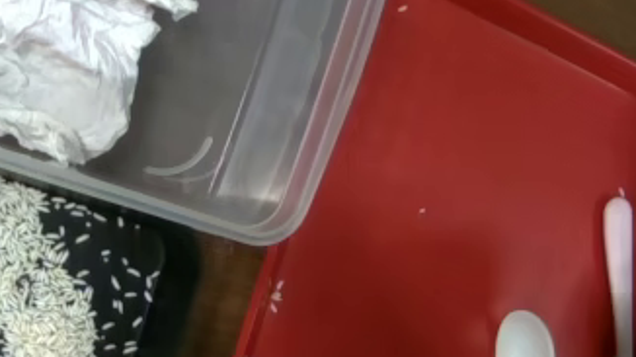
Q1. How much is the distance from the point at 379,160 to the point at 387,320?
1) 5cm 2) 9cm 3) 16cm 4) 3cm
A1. 2

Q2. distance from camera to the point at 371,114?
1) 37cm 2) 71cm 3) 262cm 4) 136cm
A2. 1

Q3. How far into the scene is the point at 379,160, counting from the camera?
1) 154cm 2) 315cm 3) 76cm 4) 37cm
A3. 4

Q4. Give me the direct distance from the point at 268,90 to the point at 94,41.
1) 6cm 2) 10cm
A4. 2

